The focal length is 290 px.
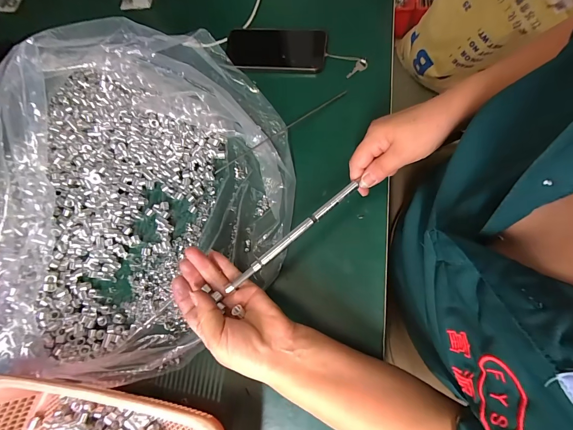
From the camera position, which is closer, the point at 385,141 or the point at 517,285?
the point at 517,285

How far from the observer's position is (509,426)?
17.4 centimetres

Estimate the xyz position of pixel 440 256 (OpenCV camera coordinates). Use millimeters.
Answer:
(132, 36, 253)

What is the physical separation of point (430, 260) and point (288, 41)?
391mm

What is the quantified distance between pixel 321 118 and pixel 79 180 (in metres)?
0.370

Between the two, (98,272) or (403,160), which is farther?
(98,272)

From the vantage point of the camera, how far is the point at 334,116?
1.421 feet

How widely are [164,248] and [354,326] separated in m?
0.266

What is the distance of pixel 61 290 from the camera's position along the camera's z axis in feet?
1.269

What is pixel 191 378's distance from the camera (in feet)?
1.180

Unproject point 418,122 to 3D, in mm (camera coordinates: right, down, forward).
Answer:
(137, -96, 305)

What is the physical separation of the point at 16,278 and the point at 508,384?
0.518 metres

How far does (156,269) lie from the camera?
394 millimetres

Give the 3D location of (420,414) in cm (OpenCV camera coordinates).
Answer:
(12.2, 18.2, 26.8)

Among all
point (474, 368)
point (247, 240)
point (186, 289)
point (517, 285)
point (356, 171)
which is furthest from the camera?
point (247, 240)

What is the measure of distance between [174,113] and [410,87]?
3.642 ft

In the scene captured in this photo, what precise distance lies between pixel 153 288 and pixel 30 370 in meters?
0.151

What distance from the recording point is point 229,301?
318mm

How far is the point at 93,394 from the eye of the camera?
0.950 ft

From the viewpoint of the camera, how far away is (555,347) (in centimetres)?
13.8

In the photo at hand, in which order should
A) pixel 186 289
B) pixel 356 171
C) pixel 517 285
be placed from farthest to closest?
pixel 356 171
pixel 186 289
pixel 517 285

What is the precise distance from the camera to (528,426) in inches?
6.53

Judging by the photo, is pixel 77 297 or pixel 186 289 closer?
pixel 186 289
